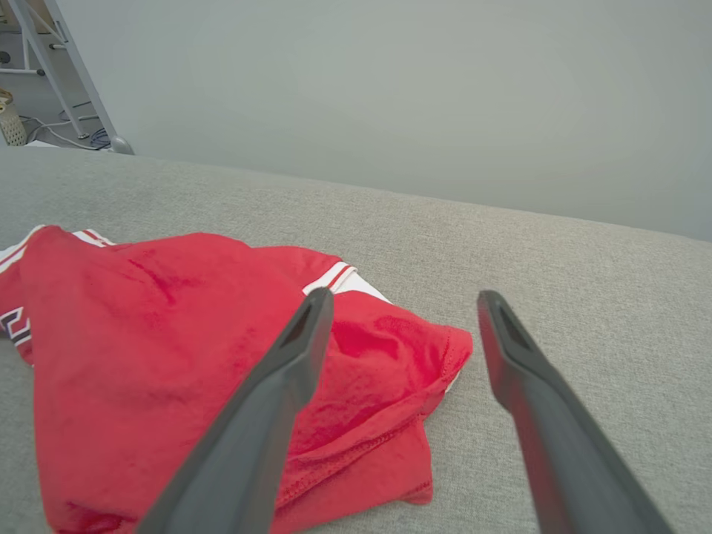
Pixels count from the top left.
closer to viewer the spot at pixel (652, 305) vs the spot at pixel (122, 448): the spot at pixel (122, 448)
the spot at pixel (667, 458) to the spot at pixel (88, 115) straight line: 185.6 cm
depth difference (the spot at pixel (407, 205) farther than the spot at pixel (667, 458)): 20.7 cm
